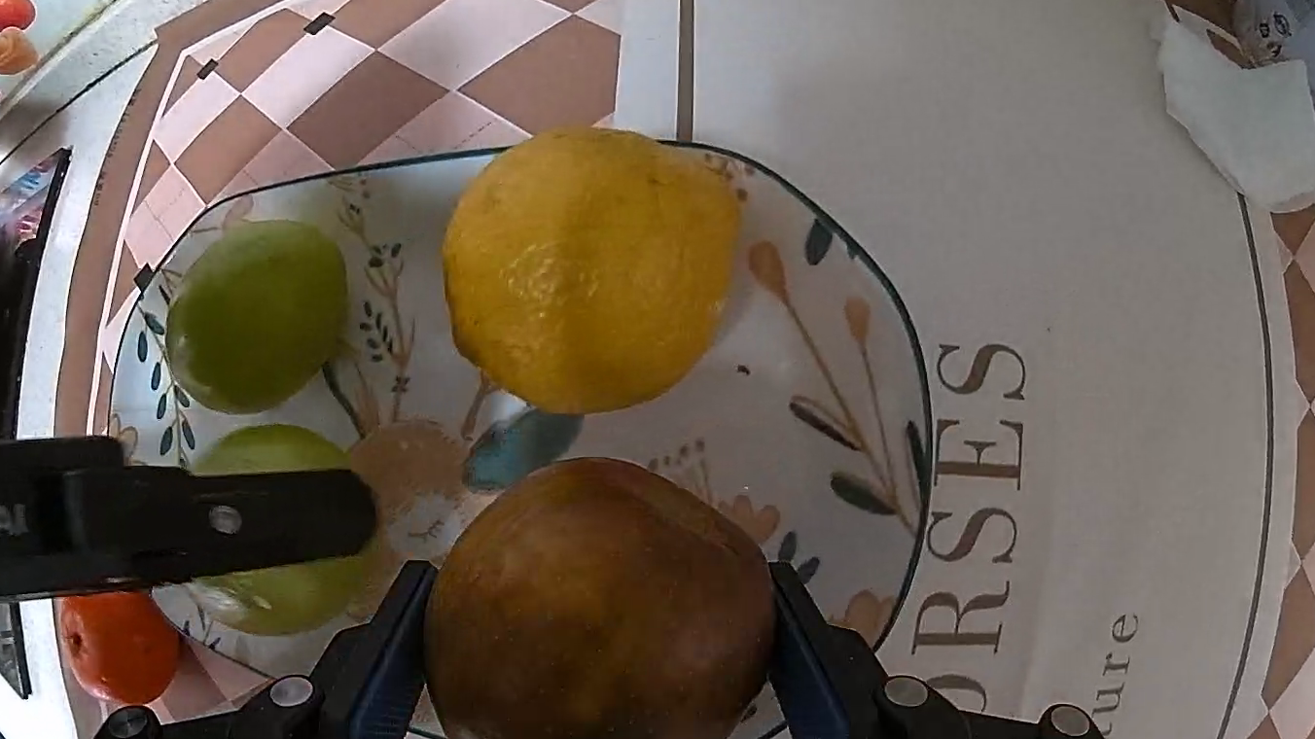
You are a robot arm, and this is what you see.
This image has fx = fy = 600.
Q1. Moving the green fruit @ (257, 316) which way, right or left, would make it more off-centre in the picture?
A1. left

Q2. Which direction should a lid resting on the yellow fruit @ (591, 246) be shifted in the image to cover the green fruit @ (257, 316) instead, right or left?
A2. left

